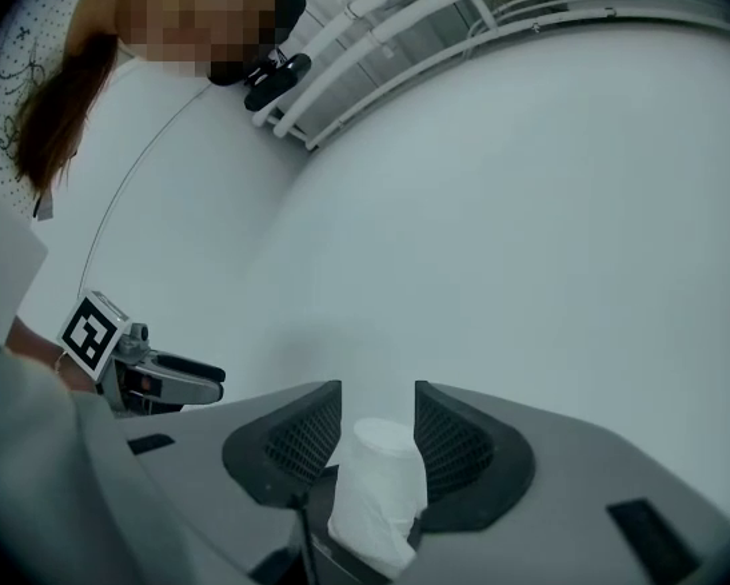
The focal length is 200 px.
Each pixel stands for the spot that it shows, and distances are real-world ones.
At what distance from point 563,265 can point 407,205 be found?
0.26 metres

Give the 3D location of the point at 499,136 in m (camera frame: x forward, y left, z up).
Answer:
(0.252, -0.232, 0.269)

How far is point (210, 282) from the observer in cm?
88.6

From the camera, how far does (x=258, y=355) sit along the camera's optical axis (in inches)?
18.91

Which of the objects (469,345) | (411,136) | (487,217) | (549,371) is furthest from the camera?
(411,136)

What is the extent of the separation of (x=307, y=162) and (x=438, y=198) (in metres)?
1.33

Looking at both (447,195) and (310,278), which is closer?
(447,195)

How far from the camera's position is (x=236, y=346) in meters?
0.62

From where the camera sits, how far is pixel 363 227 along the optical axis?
39.5 cm

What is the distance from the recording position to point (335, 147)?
36.70 inches

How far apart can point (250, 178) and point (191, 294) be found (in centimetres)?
75.5

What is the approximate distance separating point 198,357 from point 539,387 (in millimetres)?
1187

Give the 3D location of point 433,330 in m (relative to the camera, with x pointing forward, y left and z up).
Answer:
(0.218, -0.076, -0.043)

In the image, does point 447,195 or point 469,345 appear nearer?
point 469,345

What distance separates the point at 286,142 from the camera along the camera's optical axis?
121.6 cm

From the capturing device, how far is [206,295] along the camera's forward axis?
868mm

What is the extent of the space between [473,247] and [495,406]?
199mm

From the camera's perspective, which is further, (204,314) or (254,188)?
(254,188)

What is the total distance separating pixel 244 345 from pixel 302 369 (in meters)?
0.34

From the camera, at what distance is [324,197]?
64.1 cm

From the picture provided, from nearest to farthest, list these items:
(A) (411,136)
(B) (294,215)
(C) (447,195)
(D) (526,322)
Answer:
1. (D) (526,322)
2. (C) (447,195)
3. (A) (411,136)
4. (B) (294,215)

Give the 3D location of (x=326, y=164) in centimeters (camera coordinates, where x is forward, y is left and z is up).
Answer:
(85.4, 19.0, 60.4)

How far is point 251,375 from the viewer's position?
46.3 centimetres
